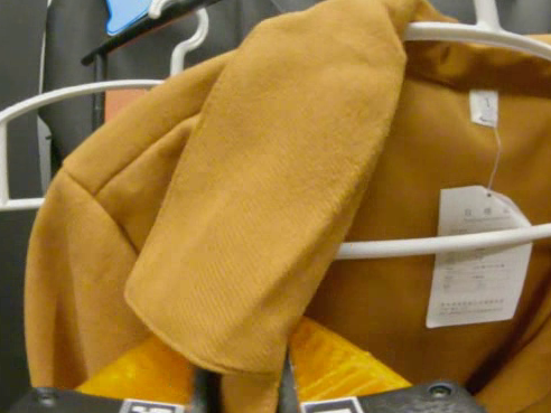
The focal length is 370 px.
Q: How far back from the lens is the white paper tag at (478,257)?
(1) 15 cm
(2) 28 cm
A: (1)
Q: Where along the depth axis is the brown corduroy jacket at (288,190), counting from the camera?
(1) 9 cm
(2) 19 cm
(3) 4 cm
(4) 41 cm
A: (1)
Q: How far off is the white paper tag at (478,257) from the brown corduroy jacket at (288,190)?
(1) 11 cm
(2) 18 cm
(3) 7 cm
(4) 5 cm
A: (1)
